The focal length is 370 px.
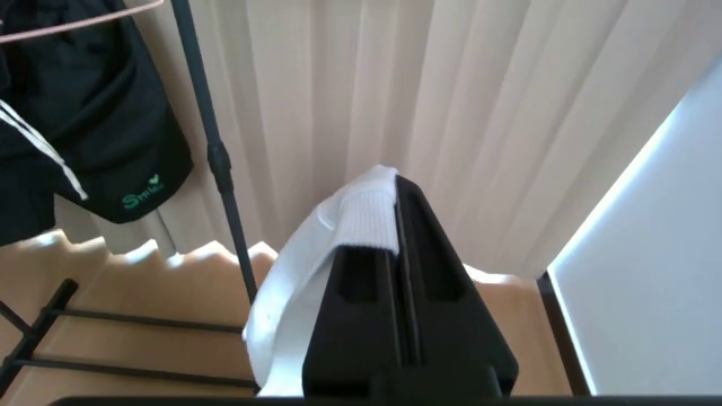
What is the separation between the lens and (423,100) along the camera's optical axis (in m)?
0.946

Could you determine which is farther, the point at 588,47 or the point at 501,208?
the point at 501,208

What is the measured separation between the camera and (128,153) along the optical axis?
0.705m

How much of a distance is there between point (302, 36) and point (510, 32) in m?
0.481

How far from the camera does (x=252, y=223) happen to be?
4.414 feet

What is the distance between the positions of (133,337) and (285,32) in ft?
3.485

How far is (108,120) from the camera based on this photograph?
65.8cm

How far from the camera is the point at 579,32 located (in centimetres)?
79.5

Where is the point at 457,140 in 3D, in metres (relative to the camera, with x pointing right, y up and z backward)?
(0.275, 0.177, -1.017)

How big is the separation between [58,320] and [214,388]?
60.1 centimetres

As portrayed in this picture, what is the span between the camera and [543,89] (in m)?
0.890

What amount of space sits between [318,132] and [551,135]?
637mm

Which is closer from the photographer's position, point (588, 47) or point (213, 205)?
point (588, 47)

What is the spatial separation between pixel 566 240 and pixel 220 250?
127.2cm

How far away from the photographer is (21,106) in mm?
580

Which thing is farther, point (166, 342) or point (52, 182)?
point (166, 342)

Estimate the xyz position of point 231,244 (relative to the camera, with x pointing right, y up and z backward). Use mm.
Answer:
(-472, -149, -1370)

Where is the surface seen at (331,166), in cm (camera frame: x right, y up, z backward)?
(-8.4, 11.8, -114.0)

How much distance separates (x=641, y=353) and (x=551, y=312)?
0.403m

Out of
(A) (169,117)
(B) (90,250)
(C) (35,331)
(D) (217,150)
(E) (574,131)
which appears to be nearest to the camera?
(D) (217,150)

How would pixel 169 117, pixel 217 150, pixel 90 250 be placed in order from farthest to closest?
pixel 90 250, pixel 169 117, pixel 217 150

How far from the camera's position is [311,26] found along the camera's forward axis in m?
0.872

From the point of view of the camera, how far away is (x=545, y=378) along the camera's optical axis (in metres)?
1.183
